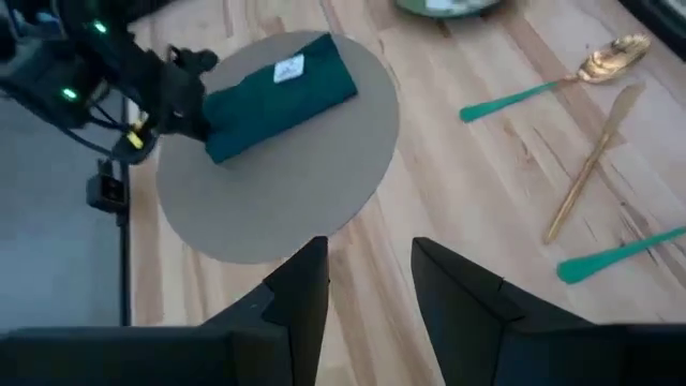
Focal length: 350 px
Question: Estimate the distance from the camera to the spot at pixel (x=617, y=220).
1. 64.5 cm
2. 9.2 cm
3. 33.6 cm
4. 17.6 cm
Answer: 3. 33.6 cm

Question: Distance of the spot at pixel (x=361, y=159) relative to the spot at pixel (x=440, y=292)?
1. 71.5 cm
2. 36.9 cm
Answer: 2. 36.9 cm

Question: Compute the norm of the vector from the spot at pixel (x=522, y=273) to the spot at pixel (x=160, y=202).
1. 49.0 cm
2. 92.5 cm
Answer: 1. 49.0 cm

